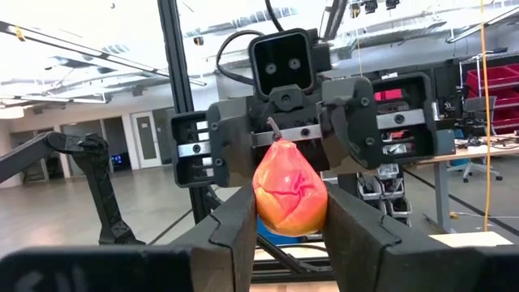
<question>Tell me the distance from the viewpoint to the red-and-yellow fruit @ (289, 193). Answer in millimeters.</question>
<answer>Approximately 89mm.</answer>
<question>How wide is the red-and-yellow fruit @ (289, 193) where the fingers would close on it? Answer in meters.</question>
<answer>Approximately 0.025m.</answer>
